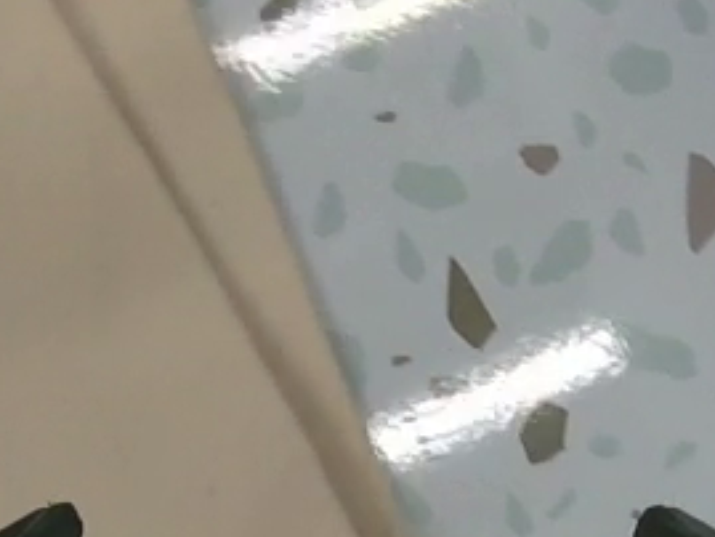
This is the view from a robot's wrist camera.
### Give me the depth of pixel column 357, row 115. Reply in plain English.
From where the picture was taken, pixel column 357, row 115 is about 0.286 metres away.

### Range to pixel column 115, row 309? Reply in plain English.
Measured from the camera, pixel column 115, row 309 is 0.282 metres away.

### Pixel column 408, row 245 is how far from the camera? Reply in plain English.
The image puts pixel column 408, row 245 at a depth of 0.292 metres.

### Less than 0.6 metres between the lens and pixel column 120, row 229? Reply YES or NO.
YES.

### What depth would a depth sensor at the camera report for pixel column 155, row 288? Reply in plain English.
From where the picture was taken, pixel column 155, row 288 is about 0.283 metres away.

